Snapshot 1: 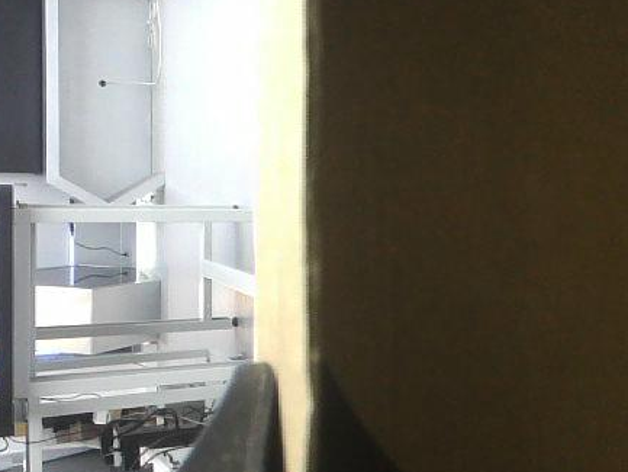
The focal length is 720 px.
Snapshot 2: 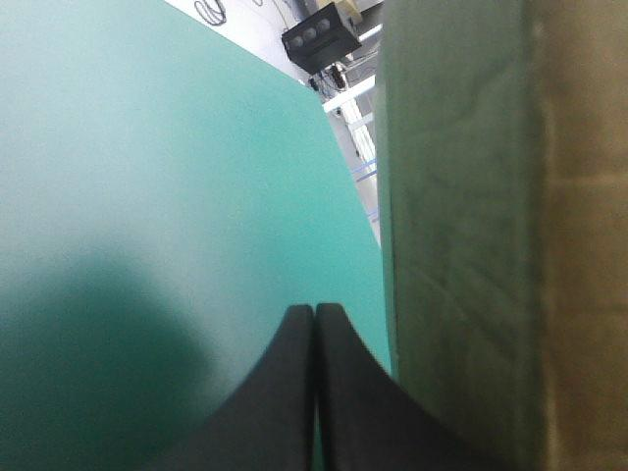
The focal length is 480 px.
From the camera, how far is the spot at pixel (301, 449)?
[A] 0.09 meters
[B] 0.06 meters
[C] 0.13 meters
B
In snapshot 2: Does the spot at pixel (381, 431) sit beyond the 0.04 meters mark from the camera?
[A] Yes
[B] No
A
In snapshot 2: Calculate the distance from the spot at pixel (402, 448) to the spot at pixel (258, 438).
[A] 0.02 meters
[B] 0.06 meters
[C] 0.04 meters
A
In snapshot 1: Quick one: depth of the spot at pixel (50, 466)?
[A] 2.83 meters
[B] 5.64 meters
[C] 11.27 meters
A
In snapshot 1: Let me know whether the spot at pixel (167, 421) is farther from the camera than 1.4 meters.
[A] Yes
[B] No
A
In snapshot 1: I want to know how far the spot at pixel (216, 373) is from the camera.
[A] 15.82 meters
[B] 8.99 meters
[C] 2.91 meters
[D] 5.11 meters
C
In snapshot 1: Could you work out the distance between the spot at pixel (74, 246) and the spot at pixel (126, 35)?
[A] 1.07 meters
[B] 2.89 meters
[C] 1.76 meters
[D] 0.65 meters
C
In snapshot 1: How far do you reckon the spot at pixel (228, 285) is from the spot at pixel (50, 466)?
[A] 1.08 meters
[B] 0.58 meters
A
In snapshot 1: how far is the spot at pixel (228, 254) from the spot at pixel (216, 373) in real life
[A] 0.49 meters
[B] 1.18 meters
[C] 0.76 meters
C
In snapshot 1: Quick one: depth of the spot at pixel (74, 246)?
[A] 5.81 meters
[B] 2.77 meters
A
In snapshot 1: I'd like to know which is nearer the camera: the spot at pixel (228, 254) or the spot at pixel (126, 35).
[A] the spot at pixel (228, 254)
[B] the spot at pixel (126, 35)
A
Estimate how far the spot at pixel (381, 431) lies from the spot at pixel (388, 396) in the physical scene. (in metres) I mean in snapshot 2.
0.01 meters
